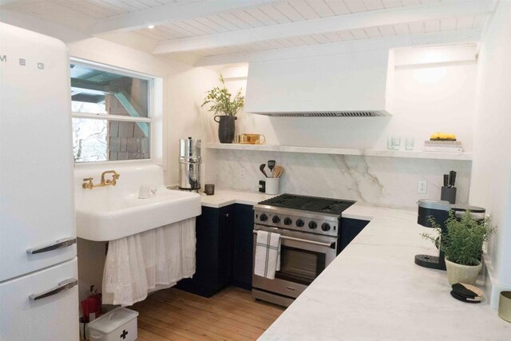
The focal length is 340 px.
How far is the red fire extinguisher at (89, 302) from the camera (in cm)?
253.9
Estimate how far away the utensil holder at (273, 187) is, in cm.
347.5
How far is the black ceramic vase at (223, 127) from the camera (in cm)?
359.2
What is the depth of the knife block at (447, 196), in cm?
273.4
